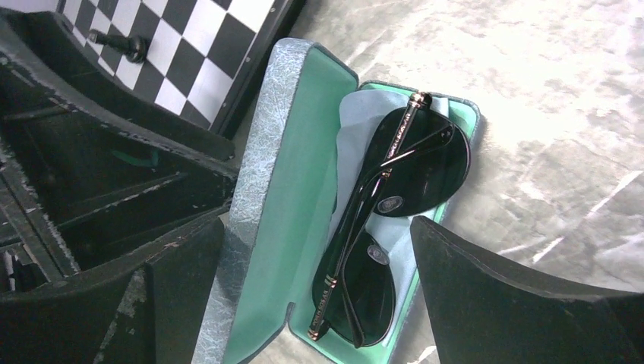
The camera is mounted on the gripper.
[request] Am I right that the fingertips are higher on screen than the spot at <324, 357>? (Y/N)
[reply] Y
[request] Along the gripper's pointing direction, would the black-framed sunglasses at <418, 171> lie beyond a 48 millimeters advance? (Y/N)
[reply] N
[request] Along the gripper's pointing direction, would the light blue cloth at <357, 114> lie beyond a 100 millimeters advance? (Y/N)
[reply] N
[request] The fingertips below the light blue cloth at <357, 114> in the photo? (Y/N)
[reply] Y
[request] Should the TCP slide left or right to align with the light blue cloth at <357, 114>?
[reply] right
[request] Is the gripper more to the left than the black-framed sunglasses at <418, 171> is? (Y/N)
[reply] Y
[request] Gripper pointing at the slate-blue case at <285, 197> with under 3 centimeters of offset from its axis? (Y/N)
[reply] Y
